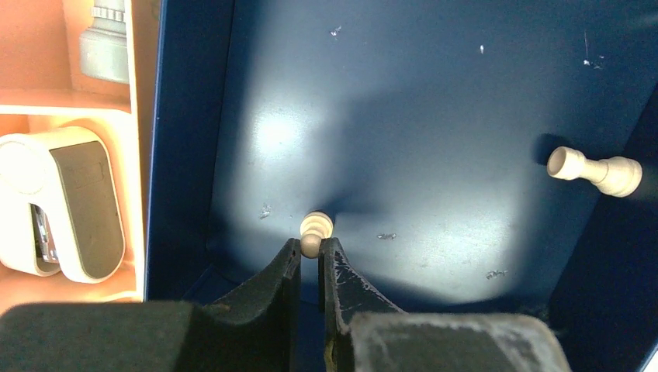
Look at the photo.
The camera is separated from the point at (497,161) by 155 millimetres.
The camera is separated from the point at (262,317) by 63 millimetres.
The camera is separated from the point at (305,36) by 148 millimetres.
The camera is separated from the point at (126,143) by 142 millimetres.
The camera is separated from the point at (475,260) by 170 millimetres.
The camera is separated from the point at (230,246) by 181 millimetres.
